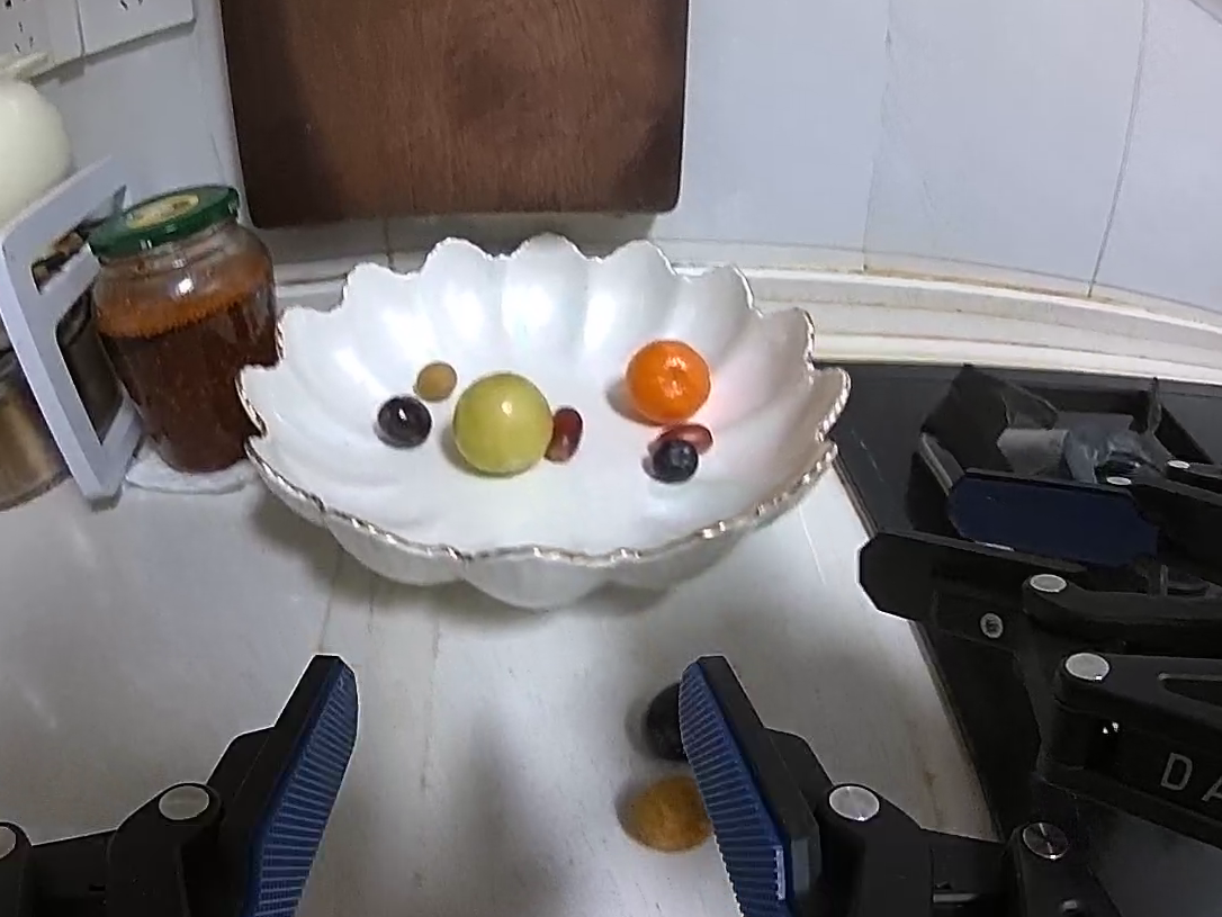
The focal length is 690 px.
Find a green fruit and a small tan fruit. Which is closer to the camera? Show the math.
Green fruit: pixel (501, 423), depth ≈ 32.0 cm
Small tan fruit: pixel (664, 815), depth ≈ 19.6 cm
Comparison: 19.6 < 32.0
Closer to the camera: small tan fruit
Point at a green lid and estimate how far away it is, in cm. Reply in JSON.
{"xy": [165, 222], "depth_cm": 28.7}
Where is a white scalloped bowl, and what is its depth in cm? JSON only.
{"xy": [763, 359], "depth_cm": 35.4}
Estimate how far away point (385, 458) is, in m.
0.354
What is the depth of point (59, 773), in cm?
22.5
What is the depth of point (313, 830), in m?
0.089
